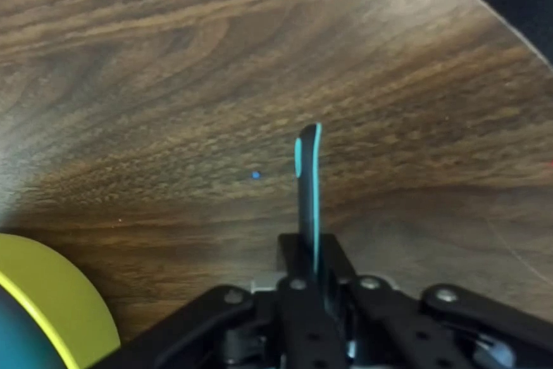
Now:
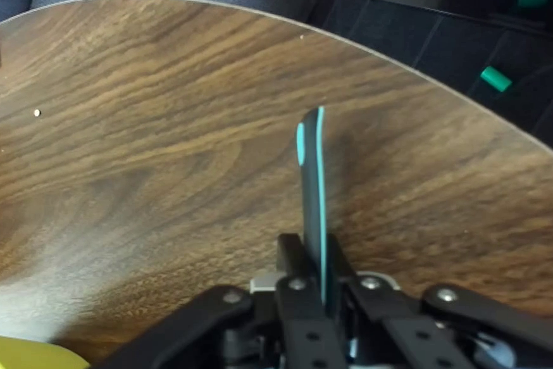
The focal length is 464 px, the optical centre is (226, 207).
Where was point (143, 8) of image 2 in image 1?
out of view
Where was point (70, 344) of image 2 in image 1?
[29, 233]
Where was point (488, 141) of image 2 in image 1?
[479, 34]
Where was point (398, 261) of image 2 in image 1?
[382, 145]
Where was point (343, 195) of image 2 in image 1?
[335, 81]
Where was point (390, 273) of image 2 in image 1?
[373, 156]
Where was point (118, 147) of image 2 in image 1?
[74, 17]
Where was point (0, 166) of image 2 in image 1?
out of view
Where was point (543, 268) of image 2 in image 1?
[505, 150]
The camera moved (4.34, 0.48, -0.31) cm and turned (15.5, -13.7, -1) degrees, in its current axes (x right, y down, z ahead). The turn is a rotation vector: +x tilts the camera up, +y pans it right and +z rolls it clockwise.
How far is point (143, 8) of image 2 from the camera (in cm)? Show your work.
Same point in image 1: out of view, so can't triangulate
Estimated depth ≈ 23.2 cm
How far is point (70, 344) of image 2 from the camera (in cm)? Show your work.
Same point in image 1: (29, 233)
Lens distortion: small
Without the rotation = (29, 233) rotated by (-15.5, 13.7, 1) degrees = (143, 356)
Disparity in x = 143 − 70 = 73 px
Pixels from centre = 143 − 226 = -83 px
Depth = (focal length × move right − pixels from centre × move ahead) ÷ disparity = (464 × 4.34 − (-83) × (-0.31)) ÷ 73 = (2013.76 − 25.73) ÷ 73 = 1988.03 ÷ 73 = 27.2 cm
